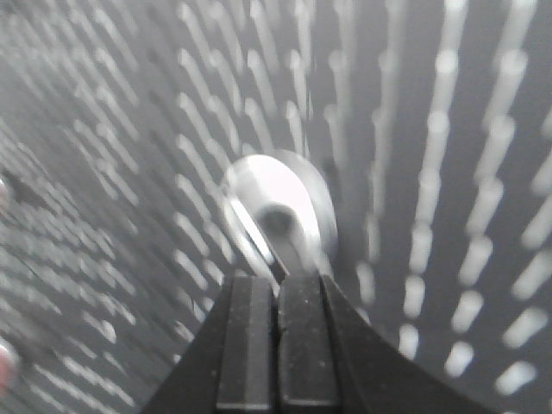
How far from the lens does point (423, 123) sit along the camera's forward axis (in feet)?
0.477

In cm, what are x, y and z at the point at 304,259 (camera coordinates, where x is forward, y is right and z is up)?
(17.5, 1.3, -2.7)

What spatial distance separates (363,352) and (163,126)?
0.143 metres

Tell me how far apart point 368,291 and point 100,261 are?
0.431 feet

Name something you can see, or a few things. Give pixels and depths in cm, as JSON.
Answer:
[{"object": "toggle switch", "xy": [281, 216], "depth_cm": 17.8}]

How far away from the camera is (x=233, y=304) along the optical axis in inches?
3.80

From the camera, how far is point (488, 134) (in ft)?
0.455

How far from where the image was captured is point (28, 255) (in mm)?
248

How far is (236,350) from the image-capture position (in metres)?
0.082

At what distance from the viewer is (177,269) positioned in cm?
19.6

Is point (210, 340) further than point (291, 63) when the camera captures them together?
No

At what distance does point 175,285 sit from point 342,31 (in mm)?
130

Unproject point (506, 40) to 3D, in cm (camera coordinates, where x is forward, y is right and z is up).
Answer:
(13.0, 7.0, 4.6)

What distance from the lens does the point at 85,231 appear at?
0.218m

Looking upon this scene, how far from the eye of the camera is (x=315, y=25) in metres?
0.147

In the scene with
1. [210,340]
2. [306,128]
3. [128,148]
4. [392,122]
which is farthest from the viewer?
[128,148]

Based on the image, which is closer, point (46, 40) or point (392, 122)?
point (392, 122)

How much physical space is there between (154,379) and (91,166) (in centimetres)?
11.2
